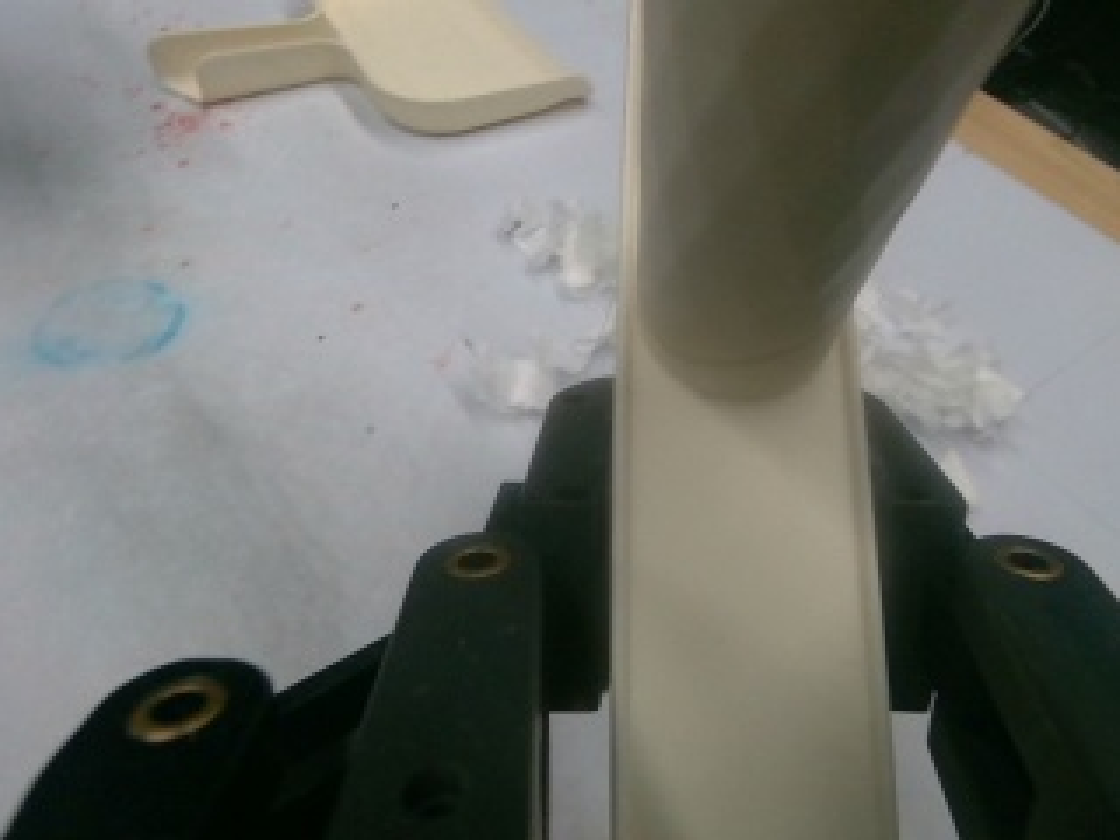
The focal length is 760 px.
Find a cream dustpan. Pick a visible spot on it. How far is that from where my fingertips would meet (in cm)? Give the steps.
Where the fingertips would meet: pixel (709, 464), depth ≈ 11.2 cm
Cream dustpan: pixel (418, 61), depth ≈ 40.2 cm
Forward = object depth - fingertip depth = 40.2 - 11.2 = 29.0 cm
Right of the fingertips ≈ -13.1 cm
Down from the fingertips ≈ -19.7 cm
Total distance = sqrt(forward^2 + right^2 + down^2) = sqrt(29.0^2 + (-13.1)^2 + (-19.7)^2) = 37.4 cm
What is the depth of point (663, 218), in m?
0.075
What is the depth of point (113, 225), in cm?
30.3
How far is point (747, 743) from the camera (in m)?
0.070
